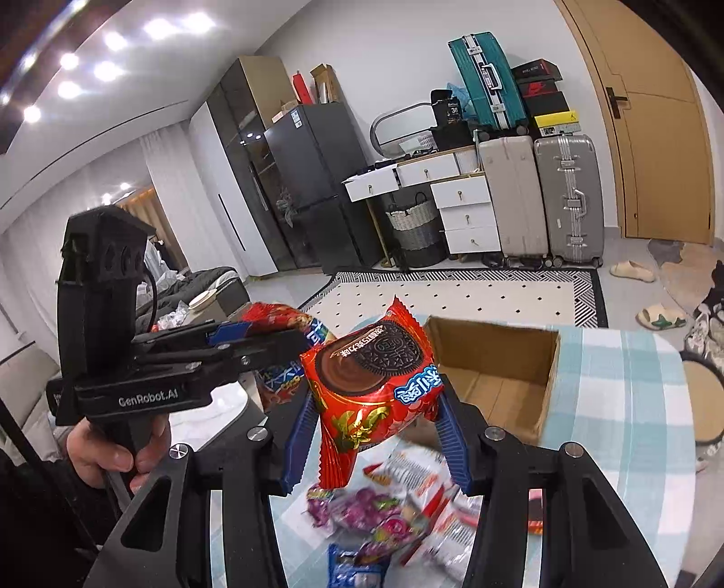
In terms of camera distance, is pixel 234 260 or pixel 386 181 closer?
pixel 386 181

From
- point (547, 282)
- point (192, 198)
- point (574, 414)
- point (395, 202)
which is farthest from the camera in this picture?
point (192, 198)

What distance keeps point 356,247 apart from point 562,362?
7.361 ft

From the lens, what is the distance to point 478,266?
191.4cm

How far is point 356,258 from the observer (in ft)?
8.490

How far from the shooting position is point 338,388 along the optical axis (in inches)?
4.17

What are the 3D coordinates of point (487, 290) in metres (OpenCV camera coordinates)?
(0.722, -0.153, 1.636)

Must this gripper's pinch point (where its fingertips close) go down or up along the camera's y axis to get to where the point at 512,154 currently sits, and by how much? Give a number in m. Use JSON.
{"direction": "up", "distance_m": 1.005}

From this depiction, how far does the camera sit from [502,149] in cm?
133.0

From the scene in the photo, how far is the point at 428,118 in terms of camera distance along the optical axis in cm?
186.0

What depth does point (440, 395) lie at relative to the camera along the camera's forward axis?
0.104 metres

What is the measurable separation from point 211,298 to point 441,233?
5.732 ft

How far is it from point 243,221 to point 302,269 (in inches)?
44.75

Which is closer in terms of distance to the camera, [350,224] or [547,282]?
[547,282]

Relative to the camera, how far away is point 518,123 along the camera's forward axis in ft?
4.134

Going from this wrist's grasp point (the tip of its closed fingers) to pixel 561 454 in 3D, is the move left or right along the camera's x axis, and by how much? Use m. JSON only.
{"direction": "right", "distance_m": 0.056}

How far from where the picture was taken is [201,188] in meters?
3.295

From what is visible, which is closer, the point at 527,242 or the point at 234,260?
the point at 527,242

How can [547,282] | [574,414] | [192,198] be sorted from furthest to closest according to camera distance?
[192,198] → [547,282] → [574,414]

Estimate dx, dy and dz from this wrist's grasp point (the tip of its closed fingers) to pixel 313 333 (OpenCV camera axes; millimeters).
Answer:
(-40, -24, 53)

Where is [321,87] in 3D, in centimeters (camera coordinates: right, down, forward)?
(-51.1, -227.7, 205.7)

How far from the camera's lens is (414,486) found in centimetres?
29.7

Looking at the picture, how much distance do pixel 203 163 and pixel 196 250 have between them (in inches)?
53.02

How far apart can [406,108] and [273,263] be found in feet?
8.383

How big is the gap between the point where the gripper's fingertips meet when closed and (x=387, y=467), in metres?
0.267

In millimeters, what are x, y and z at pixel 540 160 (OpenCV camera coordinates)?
(1005, -917, 1236)

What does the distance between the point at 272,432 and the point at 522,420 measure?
0.432 m
